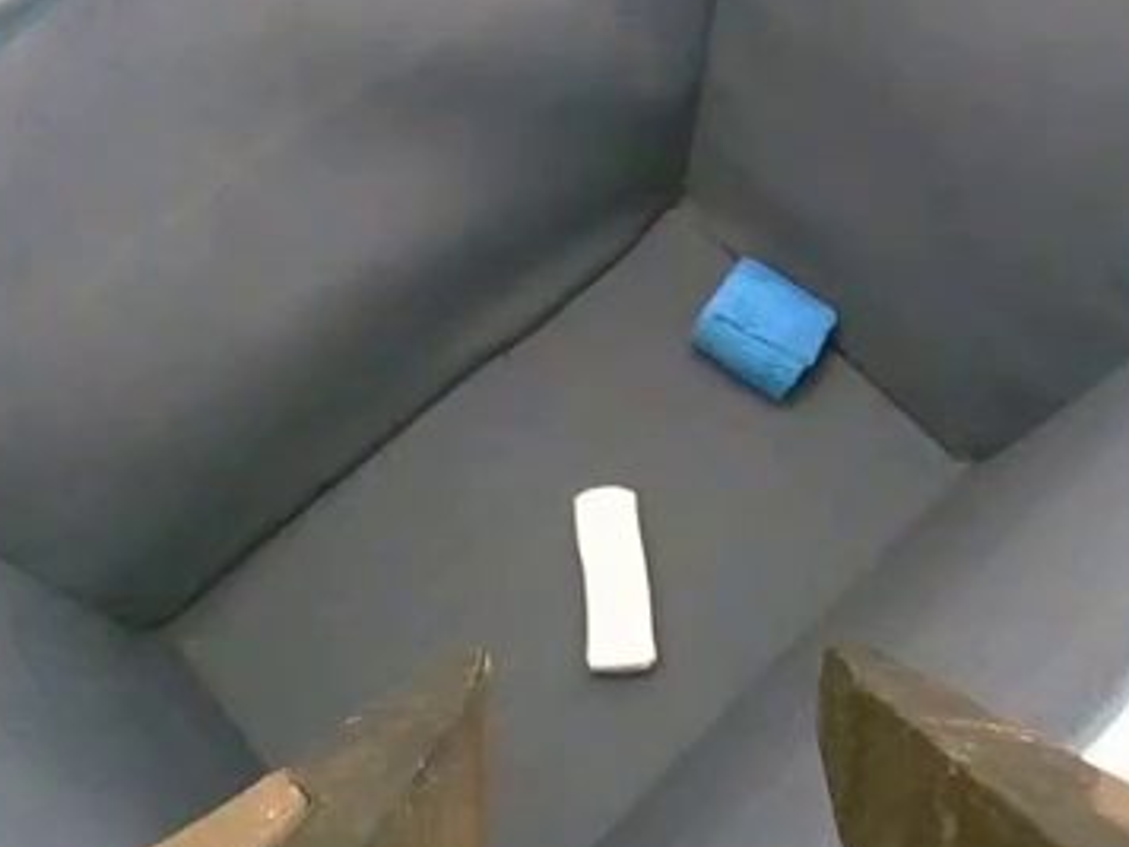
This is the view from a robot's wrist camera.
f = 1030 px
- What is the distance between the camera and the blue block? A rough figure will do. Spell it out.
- Eighteen inches.
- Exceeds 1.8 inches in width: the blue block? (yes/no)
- Yes.
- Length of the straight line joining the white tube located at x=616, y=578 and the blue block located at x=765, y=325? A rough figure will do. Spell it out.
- Five inches.
